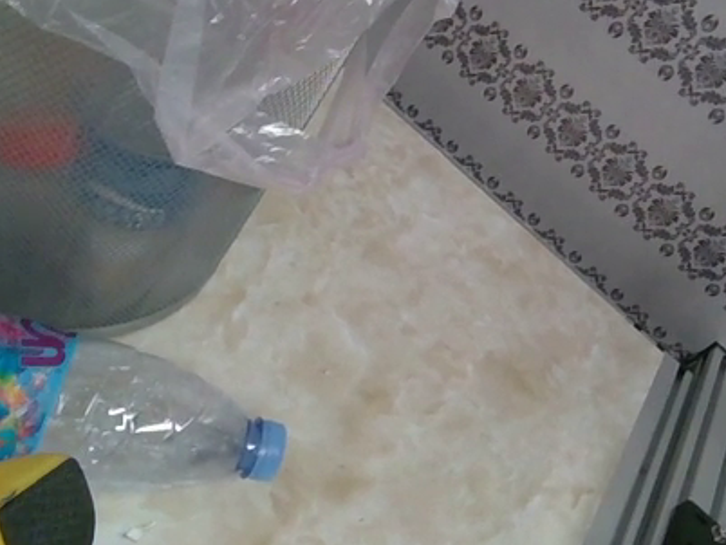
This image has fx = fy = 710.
- Which direction, right or left, would you tug the bin at [35, 184] to get it nearer the middle of the image?
- right
- Pushing the bin at [35, 184] rightward: does that bring it nearer the image centre?
- yes
